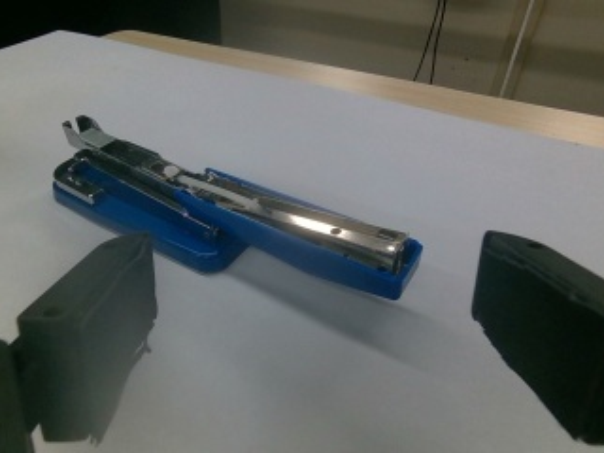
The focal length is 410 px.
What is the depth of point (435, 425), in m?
0.139
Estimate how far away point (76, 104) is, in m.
0.354
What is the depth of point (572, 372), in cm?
6.9
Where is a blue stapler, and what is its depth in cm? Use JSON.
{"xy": [208, 214], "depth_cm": 19.1}
